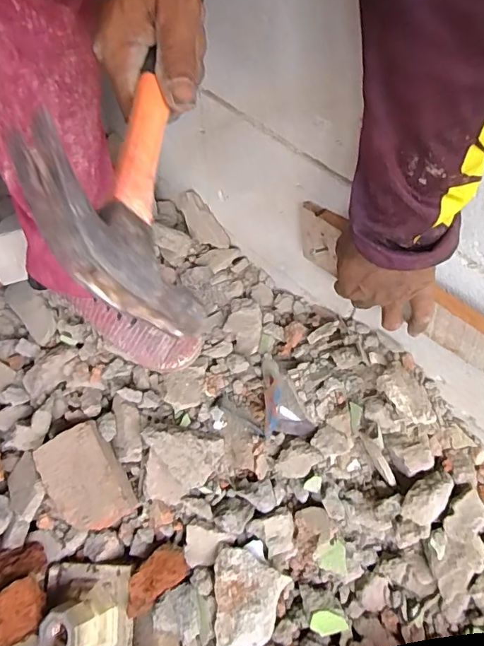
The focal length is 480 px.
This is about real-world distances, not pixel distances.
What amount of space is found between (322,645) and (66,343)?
1.636ft

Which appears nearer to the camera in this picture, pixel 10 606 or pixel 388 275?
pixel 388 275

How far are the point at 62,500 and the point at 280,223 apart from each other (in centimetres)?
42.8

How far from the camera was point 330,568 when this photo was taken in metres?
0.57

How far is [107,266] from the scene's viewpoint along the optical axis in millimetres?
210

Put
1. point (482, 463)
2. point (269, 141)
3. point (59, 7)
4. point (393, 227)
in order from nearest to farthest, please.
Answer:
point (393, 227)
point (59, 7)
point (269, 141)
point (482, 463)

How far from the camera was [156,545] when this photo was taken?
59.4 cm

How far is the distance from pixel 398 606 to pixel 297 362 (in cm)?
30.9

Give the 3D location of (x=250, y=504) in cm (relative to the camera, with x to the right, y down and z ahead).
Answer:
(1.1, 22.0, 58.7)

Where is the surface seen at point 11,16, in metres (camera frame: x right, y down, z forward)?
(-0.194, -0.258, 0.397)

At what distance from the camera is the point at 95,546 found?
1.976ft

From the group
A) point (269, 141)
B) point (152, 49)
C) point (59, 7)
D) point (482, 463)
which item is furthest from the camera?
point (482, 463)

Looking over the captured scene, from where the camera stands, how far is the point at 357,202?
0.35 metres

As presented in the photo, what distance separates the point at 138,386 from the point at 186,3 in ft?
1.52

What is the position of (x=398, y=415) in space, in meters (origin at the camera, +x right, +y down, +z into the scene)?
(0.178, 0.105, 0.541)

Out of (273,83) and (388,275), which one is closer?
(388,275)

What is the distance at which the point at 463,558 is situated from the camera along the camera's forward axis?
0.54 m

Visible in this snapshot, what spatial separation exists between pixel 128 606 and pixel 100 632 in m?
0.04

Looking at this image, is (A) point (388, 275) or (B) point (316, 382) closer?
(A) point (388, 275)

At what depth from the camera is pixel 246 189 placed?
60.1 cm

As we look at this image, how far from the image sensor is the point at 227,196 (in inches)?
25.40

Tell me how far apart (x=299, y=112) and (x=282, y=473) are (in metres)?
0.40

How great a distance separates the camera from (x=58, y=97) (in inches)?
17.74
